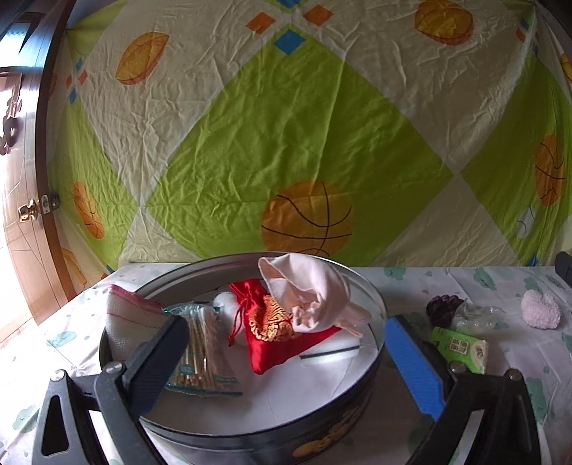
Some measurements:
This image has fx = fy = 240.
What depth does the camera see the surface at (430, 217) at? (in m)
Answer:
0.344
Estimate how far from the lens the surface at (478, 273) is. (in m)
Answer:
0.322
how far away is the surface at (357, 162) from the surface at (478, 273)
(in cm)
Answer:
30.2
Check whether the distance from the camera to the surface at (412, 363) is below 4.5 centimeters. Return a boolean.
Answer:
false
